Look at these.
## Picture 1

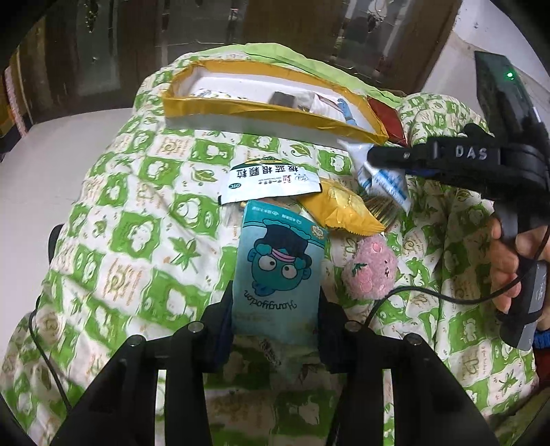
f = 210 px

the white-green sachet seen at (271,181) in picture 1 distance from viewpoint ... 0.168 m
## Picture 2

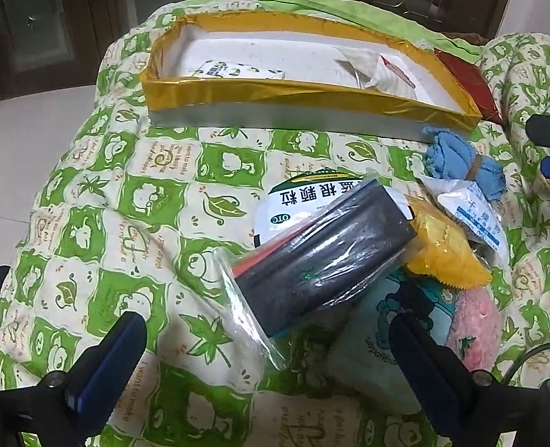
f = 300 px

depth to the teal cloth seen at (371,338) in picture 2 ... 0.127 m
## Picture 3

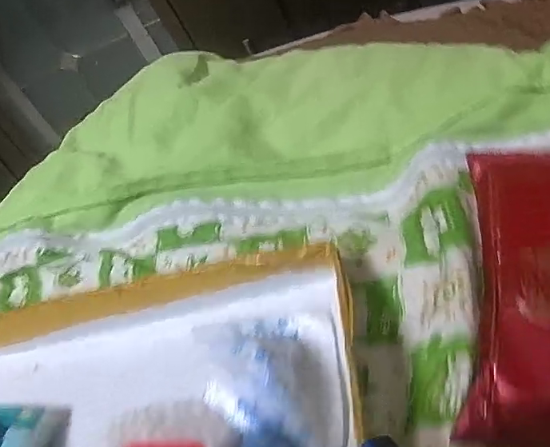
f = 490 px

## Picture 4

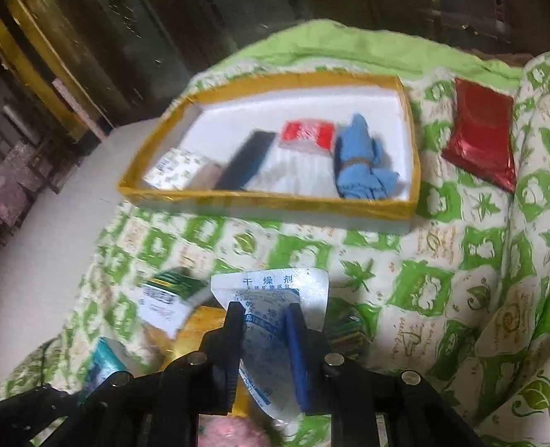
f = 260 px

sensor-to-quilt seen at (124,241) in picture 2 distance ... 0.152 m
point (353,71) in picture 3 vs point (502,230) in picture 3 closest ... point (502,230) in picture 3
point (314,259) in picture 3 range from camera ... 0.244 m
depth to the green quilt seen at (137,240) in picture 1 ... 0.137 m
